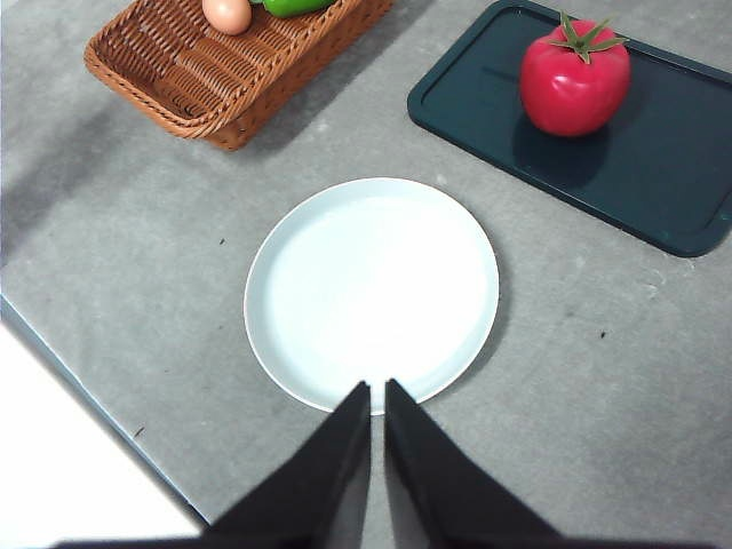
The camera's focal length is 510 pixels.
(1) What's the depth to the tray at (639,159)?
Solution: About 39.2 centimeters.
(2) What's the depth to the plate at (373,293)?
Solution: About 38.4 centimeters.
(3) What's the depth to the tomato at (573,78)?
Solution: About 35.6 centimeters.
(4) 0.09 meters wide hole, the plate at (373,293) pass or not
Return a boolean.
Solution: False
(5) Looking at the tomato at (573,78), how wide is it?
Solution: About 7.5 centimeters.
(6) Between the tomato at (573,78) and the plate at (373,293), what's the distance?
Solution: About 20.5 centimeters.
